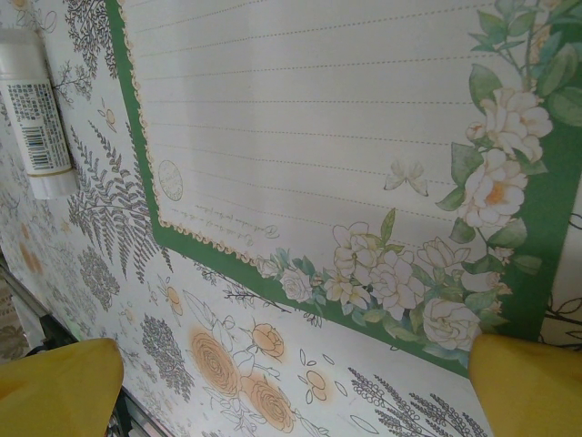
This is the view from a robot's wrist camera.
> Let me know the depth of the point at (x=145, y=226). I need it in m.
0.193 metres.
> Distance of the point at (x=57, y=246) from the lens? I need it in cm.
32.0 centimetres.
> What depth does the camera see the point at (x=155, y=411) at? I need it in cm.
28.5 centimetres.
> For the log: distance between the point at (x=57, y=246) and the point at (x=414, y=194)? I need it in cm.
33.7 centimetres.
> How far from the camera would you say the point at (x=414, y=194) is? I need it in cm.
9.0 centimetres.
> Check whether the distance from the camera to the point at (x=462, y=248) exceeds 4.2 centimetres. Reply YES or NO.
YES.
